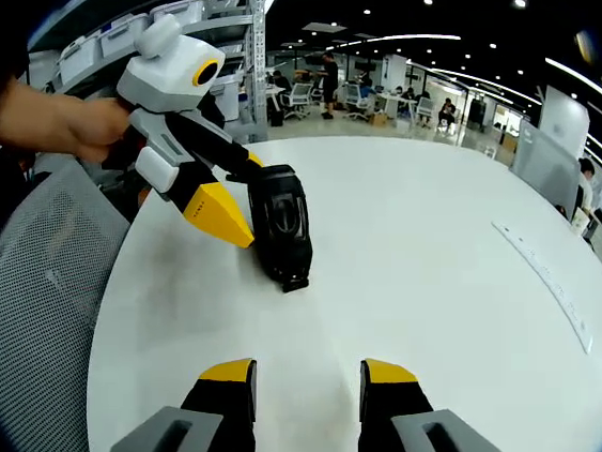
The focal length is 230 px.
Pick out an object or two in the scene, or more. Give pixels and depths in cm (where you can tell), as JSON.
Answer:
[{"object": "tape measure", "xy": [287, 224], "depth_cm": 18.2}, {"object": "mesh chair", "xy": [28, 288]}]

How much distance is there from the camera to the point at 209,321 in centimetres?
16.8

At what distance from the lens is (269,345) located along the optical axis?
15.3cm

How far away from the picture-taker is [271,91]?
11.452 feet

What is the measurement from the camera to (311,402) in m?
0.12

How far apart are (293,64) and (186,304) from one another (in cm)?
601.2

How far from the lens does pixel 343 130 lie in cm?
365.7

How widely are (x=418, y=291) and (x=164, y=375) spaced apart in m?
0.24

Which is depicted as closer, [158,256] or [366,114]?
[158,256]

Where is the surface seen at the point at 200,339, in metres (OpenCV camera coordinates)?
(-0.083, 0.089, 0.154)

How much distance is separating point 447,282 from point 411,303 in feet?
0.19

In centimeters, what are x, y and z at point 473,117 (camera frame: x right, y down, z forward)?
(406.2, -278.1, 383.1)

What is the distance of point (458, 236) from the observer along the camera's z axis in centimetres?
25.9

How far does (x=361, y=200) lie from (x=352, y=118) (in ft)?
15.60

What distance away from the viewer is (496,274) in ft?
0.66

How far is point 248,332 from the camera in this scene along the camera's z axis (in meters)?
0.16

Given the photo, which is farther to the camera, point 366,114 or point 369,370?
point 366,114

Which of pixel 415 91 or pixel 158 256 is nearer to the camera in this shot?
pixel 158 256
